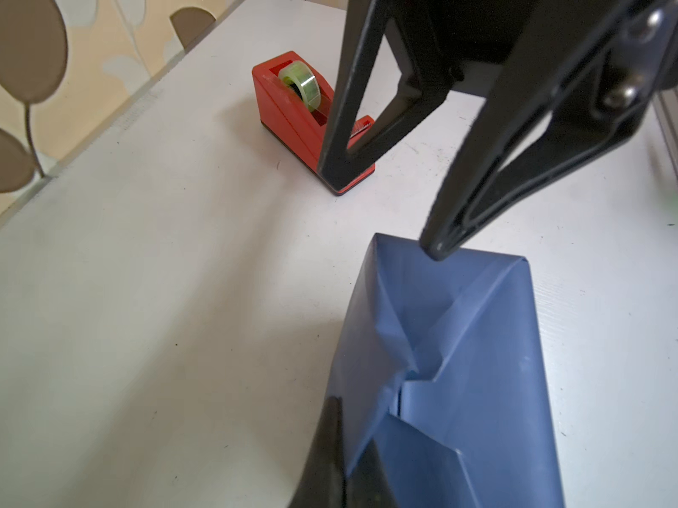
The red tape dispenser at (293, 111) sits 30 cm from the camera.
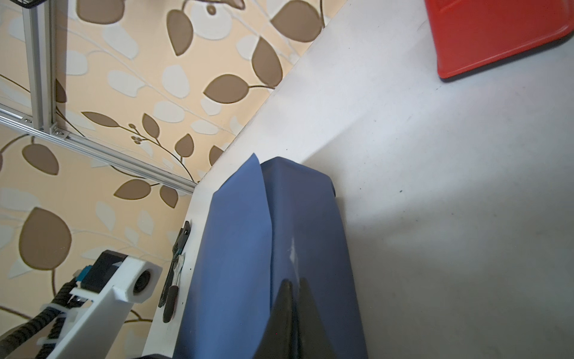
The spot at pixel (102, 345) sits 16 cm from the camera.
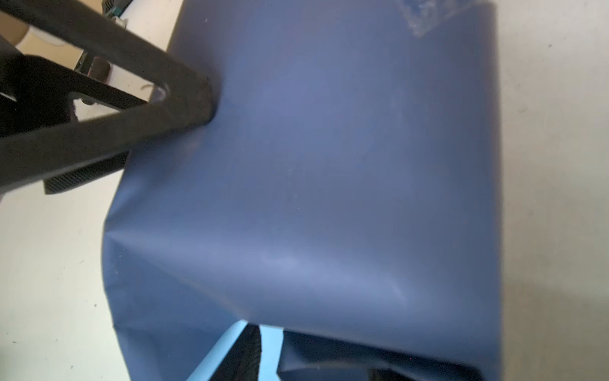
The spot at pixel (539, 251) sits 10 cm from the camera.
